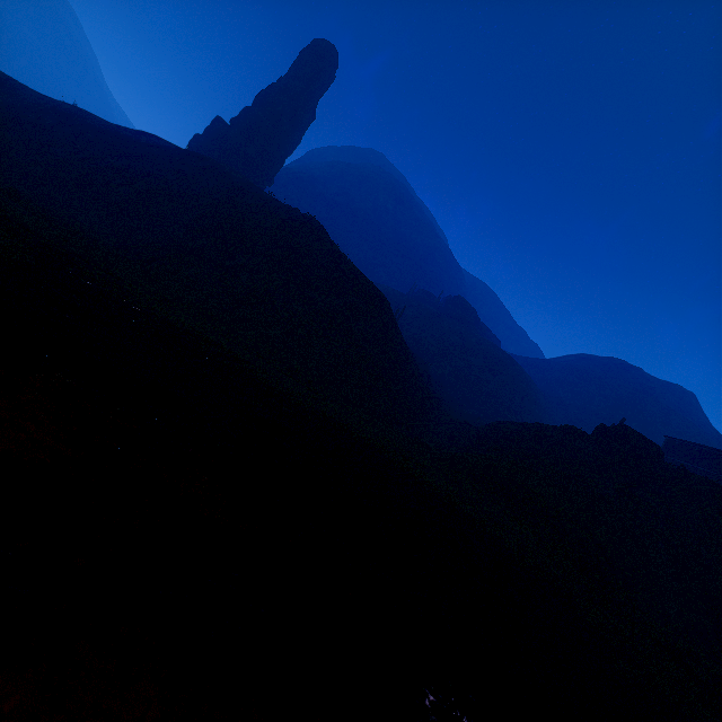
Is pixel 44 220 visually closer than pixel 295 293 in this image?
Yes

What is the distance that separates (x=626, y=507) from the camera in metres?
19.7

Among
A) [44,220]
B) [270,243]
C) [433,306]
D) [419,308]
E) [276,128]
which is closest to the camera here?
[44,220]

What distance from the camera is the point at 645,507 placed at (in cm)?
1983

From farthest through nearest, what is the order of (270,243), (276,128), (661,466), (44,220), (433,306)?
(433,306), (276,128), (270,243), (661,466), (44,220)

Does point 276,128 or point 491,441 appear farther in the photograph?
point 276,128

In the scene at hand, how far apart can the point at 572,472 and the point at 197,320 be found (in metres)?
23.4

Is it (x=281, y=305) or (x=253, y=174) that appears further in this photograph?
(x=253, y=174)

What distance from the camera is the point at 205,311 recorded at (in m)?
19.6

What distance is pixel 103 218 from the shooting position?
27.0 metres

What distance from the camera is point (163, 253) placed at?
2386 cm

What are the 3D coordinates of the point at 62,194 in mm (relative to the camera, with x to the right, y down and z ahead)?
(-22369, -12474, 27062)

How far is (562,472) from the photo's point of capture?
22.5 metres

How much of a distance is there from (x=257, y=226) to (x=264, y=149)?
31008 millimetres

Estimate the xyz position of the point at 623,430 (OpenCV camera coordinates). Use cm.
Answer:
(2081, 550, 2864)

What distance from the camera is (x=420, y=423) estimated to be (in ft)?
98.2

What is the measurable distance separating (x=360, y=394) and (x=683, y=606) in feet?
61.8

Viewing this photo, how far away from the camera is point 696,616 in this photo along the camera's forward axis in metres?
15.3

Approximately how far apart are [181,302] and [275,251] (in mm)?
11988

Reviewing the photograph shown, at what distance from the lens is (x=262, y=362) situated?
17422 mm

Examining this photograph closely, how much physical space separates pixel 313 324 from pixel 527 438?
60.2 ft

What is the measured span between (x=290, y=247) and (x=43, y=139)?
22.3m

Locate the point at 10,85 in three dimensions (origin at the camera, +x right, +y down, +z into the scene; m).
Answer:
(-33.75, -26.58, 34.78)
